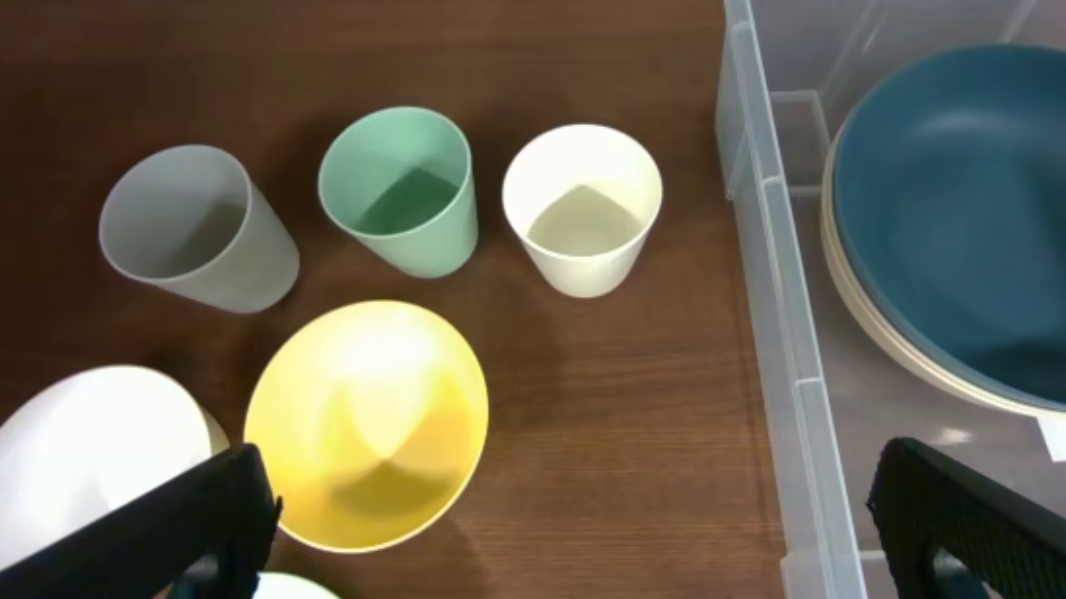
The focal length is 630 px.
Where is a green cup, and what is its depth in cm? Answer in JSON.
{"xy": [397, 164], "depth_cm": 36.4}
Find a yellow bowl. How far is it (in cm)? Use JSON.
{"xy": [368, 405], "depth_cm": 35.1}
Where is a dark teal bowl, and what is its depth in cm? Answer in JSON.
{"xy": [1016, 166], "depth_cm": 35.9}
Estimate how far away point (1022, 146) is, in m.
0.36
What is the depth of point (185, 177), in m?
0.34
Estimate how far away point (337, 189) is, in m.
0.33
